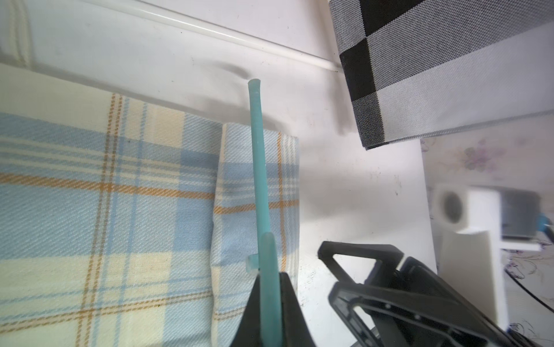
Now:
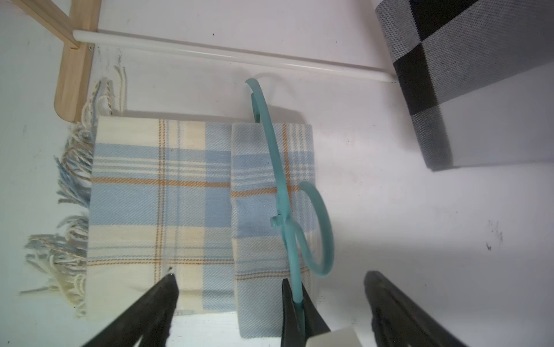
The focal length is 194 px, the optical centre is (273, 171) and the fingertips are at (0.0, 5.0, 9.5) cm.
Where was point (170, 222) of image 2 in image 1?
[117, 249]
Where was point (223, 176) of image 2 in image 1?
[202, 185]
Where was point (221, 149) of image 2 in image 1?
[201, 151]
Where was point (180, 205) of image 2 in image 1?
[136, 223]
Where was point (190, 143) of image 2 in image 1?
[159, 136]
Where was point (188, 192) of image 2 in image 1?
[151, 204]
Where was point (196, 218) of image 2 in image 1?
[160, 241]
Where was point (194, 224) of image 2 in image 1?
[156, 249]
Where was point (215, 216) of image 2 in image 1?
[188, 236]
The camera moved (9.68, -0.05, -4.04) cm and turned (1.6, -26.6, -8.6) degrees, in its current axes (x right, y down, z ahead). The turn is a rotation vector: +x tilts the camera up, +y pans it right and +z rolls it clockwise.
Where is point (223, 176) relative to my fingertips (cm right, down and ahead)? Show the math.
Same point in image 1: (202, 185)
Lens distortion: small
With the camera's turn undone = (202, 185) rotated by (-1.6, 26.6, 8.6) degrees = (293, 186)
Disparity in x = 293 - 223 = 70 px
Pixels from centre = 293 - 273 = 20 px
Depth = (focal length × move right - pixels from centre × move ahead) / disparity = (194 × 9.68 - 20 × (-4.04)) / 70 = (1877.92 - (-80.8)) / 70 = 1958.72 / 70 = 28.0 cm
Right of the camera = (x - centre x) × depth / focal length = (223 - 273) × 28.0 / 194 = -7.2 cm
Down from the camera = (y - centre y) × depth / focal length = (176 - 171) × 28.0 / 194 = 0.7 cm
Offset = (right, down, depth) - fingertips = (-7.2, 0.7, 28.0) - (0.0, 5.0, 9.5) = (-7.2, -4.3, 18.5) cm
Between the fingers? no
